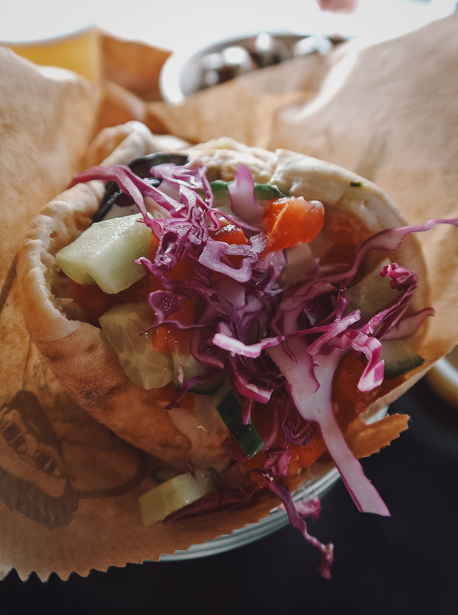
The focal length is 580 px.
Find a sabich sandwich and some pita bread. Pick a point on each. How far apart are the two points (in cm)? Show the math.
Sabich sandwich: at (230, 317), depth ~ 16.6 cm
Pita bread: at (88, 343), depth ~ 16.9 cm
Gap in the image plane ~ 4.2 cm
Depth gap = 16.9 - 16.6 = 0.3 cm
Distance = sqrt(gap in the image plane**2 + depth gap**2) = sqrt(4.2**2 + 0.3**2) = 4.2 cm
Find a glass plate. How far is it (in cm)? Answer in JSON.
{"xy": [266, 522], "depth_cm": 18.2}
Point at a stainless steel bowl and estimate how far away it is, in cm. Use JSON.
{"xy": [233, 60], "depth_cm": 30.7}
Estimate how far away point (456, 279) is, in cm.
20.5
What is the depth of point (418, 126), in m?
0.219
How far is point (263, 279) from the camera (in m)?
0.172
